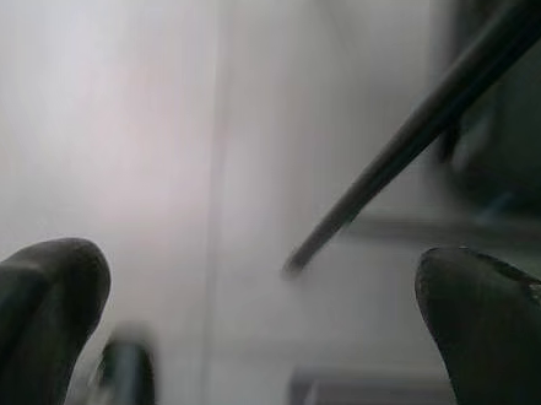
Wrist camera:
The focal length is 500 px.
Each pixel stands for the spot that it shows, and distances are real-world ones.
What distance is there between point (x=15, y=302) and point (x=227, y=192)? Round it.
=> ~58 cm.
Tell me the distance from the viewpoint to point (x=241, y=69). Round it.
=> ~66 cm.
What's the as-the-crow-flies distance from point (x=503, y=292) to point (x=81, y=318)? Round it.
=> ~7 cm.
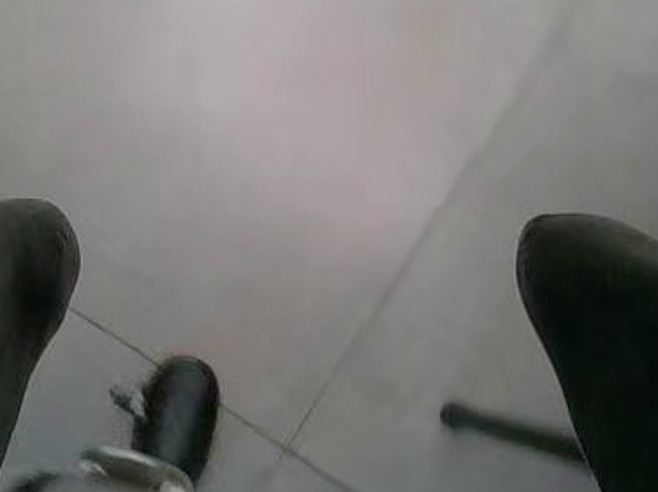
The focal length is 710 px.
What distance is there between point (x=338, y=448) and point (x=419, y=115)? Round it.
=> ~31 cm.
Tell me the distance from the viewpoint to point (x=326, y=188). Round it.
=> ~64 cm.
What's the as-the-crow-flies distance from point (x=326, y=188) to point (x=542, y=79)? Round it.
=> ~22 cm.
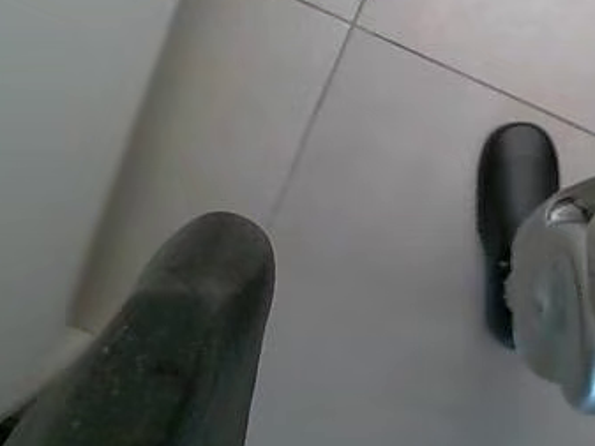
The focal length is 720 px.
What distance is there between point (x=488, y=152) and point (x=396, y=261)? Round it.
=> ~13 cm.
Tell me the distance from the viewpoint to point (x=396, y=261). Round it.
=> ~64 cm.
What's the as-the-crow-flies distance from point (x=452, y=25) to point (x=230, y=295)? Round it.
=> ~56 cm.
